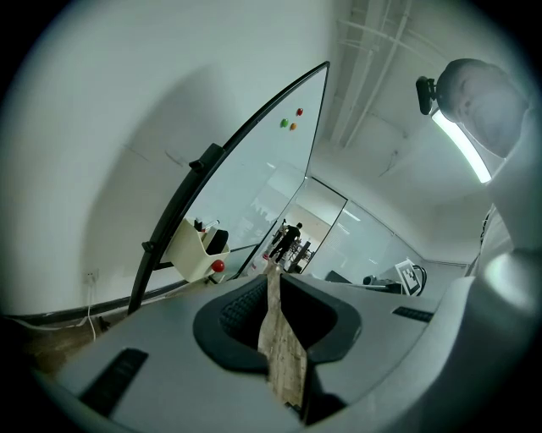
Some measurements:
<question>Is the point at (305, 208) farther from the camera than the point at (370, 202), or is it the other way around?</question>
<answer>the point at (305, 208)</answer>
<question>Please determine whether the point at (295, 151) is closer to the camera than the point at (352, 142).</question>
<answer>yes</answer>
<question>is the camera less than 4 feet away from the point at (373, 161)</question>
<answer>no</answer>
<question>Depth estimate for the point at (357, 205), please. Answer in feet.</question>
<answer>7 feet</answer>
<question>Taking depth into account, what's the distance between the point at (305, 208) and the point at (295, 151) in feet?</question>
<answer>10 feet</answer>
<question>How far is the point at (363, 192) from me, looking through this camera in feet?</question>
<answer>7 feet</answer>
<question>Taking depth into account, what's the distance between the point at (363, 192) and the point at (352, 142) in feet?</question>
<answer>4 feet</answer>
